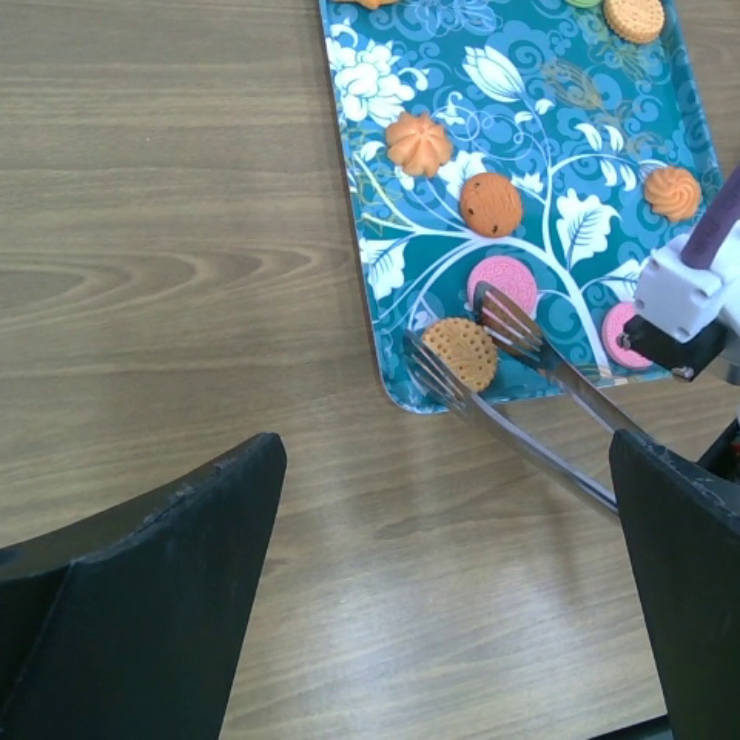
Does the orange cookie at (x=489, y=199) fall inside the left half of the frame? no
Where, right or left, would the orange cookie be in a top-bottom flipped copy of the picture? right
